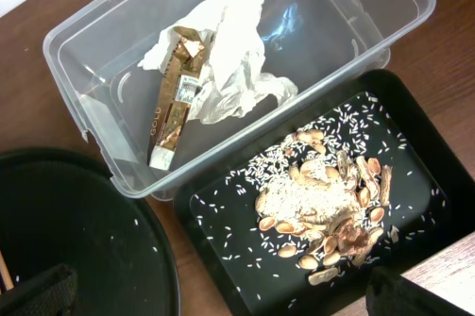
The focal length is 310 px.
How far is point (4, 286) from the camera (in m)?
0.375
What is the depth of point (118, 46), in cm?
35.8
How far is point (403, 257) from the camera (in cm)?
32.2
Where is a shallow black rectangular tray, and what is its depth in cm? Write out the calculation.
Pixel: (278, 306)
Opposite edges: (209, 273), (441, 138)
Apparent size = √((441 − 209)² + (273 − 138)²) = 268 px
True size ≈ 27.4 cm
Distance from the camera = focal length × true size ÷ apparent size = 310 × 27.4 ÷ 268 = 31.7 cm
